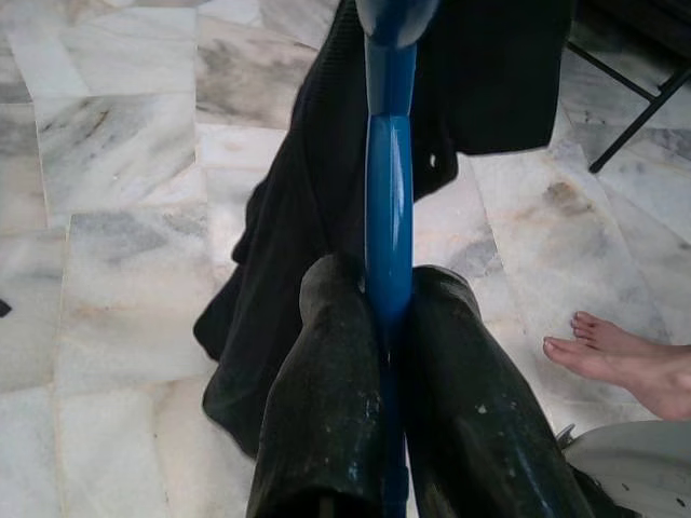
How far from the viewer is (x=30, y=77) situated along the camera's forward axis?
998mm

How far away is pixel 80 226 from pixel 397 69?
94.4 cm

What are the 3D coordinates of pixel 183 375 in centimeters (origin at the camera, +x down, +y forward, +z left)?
(20.5, 76.6, 29.5)

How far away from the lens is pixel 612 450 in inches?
14.11

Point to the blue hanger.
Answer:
[389, 227]

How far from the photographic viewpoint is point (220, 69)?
107.4cm

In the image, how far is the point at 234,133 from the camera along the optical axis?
0.994m

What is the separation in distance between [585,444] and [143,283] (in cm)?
75.1

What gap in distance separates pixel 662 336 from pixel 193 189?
103.6 cm

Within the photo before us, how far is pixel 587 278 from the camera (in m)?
0.962

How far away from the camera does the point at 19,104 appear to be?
96.3cm

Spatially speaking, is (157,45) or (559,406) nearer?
(559,406)

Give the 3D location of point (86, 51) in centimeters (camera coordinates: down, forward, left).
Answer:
(-50.2, 105.1, 64.0)

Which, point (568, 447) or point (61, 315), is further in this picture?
point (61, 315)

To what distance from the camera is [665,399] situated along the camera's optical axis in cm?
67.8

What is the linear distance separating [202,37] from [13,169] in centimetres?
54.4

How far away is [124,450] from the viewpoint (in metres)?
0.705

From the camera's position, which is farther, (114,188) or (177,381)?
(114,188)
